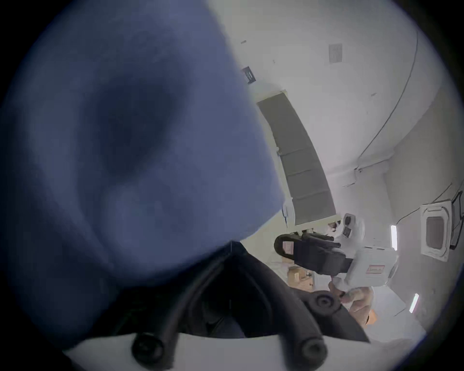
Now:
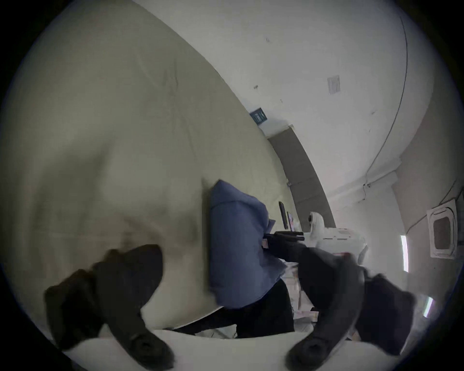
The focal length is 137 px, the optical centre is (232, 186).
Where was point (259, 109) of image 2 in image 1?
[247, 68]
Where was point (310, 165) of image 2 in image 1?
[305, 134]
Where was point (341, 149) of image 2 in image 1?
[336, 127]
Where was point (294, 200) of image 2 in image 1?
[285, 173]
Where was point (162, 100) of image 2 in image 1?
out of view
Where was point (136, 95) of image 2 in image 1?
out of view
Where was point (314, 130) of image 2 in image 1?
[310, 101]
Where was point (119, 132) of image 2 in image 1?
out of view
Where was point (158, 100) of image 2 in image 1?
out of view
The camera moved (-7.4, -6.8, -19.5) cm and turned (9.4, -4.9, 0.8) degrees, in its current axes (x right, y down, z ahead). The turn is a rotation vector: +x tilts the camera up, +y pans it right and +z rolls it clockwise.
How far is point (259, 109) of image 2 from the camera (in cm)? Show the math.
Same point in image 1: (247, 68)
Lens distortion: too large to triangulate
Depth by eye ≈ 116.0 cm
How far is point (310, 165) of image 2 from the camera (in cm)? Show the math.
Same point in image 1: (305, 134)
Lens distortion: too large to triangulate
Depth by eye ≈ 107.1 cm
